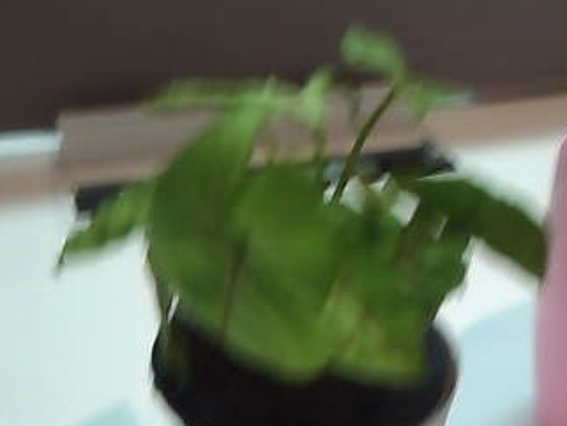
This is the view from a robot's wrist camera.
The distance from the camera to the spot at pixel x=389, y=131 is 876 millimeters.
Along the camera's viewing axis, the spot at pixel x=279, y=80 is 849 millimeters out.
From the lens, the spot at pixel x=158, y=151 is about 804 millimeters away.
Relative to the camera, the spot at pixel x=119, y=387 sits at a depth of 521 millimeters.
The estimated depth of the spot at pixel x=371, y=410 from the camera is 332 millimeters.
